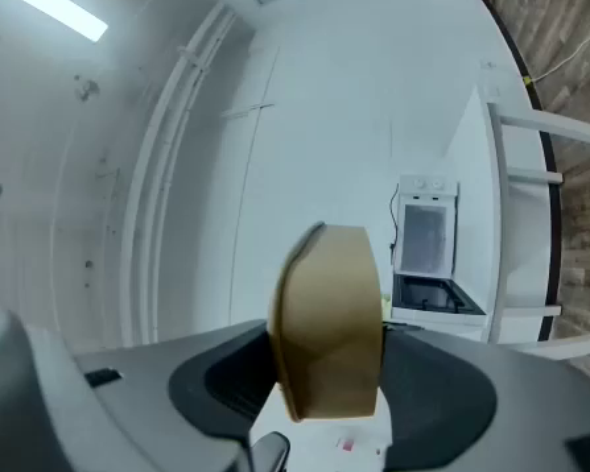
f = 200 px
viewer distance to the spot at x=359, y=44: 125 cm
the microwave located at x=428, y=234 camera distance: 76 cm
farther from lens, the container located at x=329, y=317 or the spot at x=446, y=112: The spot at x=446, y=112
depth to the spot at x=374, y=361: 9 cm
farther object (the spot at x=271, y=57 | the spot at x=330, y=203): The spot at x=271, y=57
